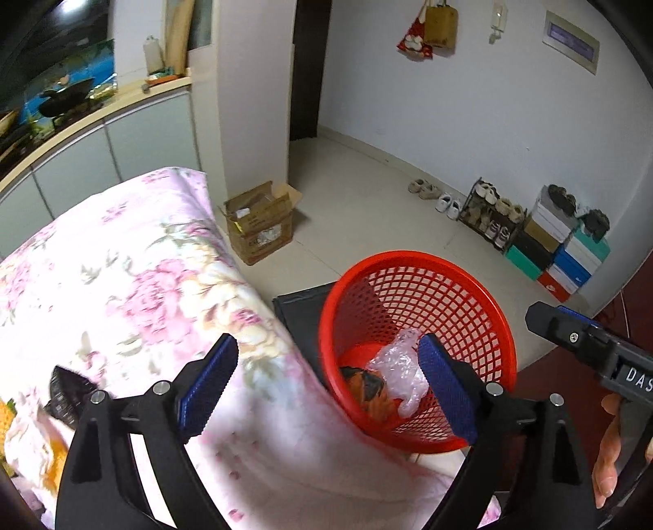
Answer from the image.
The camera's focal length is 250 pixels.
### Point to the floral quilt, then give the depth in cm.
(x=135, y=285), 17.9cm

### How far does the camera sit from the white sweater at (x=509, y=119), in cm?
white sweater not found

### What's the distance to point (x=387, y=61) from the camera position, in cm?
132.6

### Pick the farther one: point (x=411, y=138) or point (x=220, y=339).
point (x=411, y=138)

